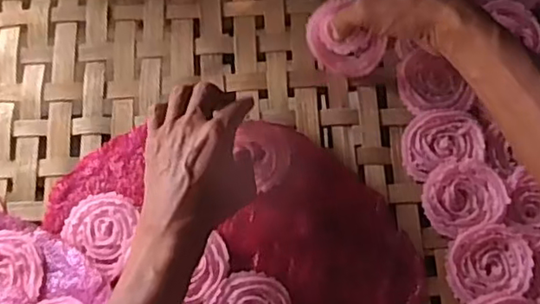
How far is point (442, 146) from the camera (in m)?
0.570
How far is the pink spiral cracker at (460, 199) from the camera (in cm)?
55.8
